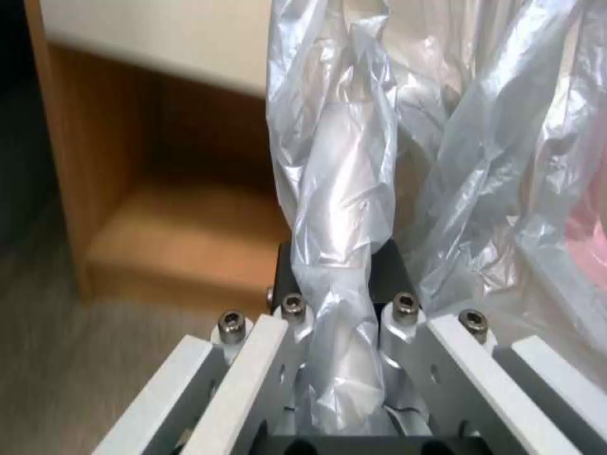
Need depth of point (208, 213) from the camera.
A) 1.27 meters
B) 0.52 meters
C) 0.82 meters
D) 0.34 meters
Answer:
B
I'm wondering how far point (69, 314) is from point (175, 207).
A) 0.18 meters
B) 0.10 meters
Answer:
A
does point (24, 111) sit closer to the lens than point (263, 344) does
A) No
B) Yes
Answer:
A
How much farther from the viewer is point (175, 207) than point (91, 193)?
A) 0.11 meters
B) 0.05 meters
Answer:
A
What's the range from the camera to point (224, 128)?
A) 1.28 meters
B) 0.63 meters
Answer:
B
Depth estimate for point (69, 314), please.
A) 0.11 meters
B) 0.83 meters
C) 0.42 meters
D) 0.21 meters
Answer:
C
